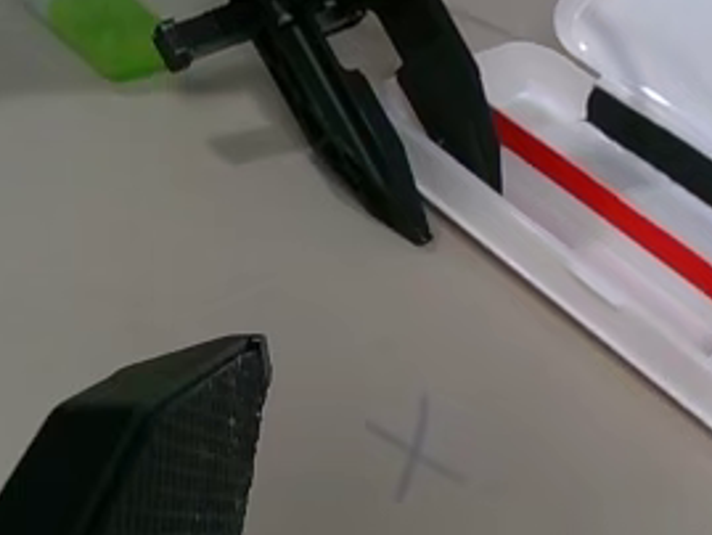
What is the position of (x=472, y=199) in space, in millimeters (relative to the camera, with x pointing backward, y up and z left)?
(-305, 20, -35)

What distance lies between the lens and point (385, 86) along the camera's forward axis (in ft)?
1.143

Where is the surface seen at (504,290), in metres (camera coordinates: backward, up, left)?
(-0.298, -0.006, -0.043)

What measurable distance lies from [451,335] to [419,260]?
0.029 metres

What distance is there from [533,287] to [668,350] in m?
0.046

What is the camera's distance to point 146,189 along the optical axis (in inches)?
12.05

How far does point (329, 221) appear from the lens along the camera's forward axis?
308mm

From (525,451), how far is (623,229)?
0.099 meters

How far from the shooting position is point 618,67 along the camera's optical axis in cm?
37.1

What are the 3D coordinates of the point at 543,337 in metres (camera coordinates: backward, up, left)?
(-0.286, -0.019, -0.052)

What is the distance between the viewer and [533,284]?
0.300 metres

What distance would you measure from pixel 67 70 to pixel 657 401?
0.209 m

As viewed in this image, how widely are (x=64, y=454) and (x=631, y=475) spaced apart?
203 millimetres

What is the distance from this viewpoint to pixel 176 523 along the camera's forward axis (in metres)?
0.080

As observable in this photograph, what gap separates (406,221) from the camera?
303 mm

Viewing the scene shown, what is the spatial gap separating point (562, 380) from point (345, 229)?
78 mm

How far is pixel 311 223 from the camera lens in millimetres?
305

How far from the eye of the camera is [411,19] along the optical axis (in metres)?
0.330
